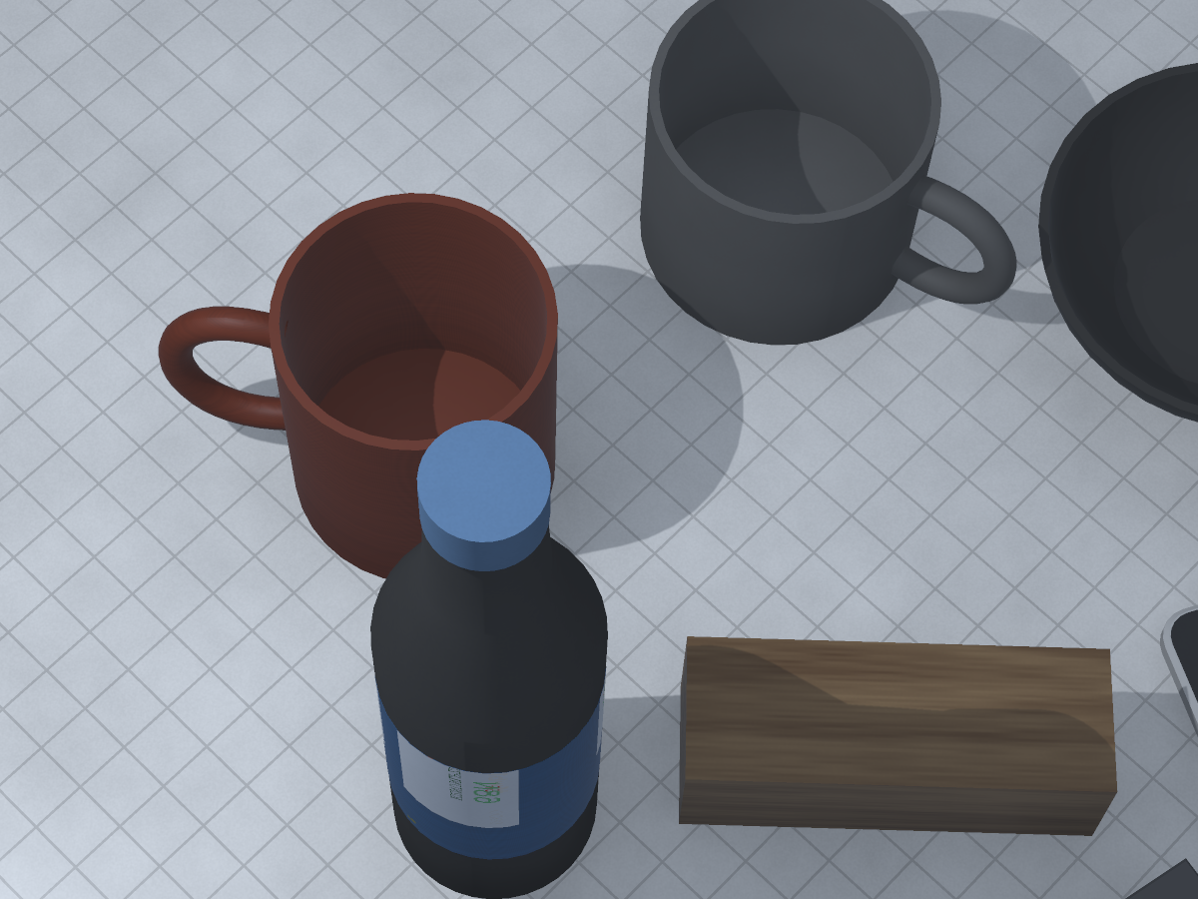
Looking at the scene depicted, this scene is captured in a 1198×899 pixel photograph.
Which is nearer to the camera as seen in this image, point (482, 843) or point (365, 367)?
point (482, 843)

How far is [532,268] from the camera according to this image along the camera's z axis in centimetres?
83.9

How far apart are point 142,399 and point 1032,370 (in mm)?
280

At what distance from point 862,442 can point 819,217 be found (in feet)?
0.292

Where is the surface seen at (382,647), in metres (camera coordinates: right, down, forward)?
(-0.054, 0.049, 0.737)

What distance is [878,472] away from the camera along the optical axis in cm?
92.0

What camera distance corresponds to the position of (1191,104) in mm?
946

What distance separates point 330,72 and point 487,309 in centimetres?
12.9

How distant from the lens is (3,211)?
0.952m

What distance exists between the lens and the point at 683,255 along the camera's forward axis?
0.912 metres

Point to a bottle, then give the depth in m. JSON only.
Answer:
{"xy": [490, 672], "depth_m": 0.716}

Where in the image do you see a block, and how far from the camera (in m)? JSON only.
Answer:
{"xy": [896, 736], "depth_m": 0.840}

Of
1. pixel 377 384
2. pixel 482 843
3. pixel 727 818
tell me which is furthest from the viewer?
pixel 377 384

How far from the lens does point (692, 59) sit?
36.18 inches

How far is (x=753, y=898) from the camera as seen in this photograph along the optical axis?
33.95 inches

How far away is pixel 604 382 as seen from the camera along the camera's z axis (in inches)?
36.66

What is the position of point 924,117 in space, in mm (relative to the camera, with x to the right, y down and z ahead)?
(99, -101, 898)

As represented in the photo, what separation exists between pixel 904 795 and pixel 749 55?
24.6cm

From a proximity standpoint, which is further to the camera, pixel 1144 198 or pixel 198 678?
pixel 1144 198
